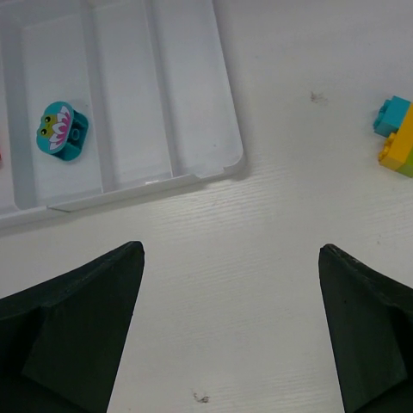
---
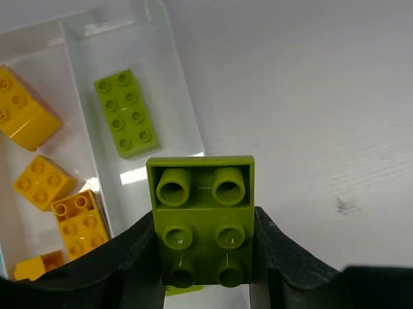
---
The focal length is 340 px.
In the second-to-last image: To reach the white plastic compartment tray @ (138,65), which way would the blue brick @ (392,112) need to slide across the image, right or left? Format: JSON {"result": "left"}
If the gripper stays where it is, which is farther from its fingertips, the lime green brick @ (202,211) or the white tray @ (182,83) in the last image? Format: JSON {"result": "white tray"}
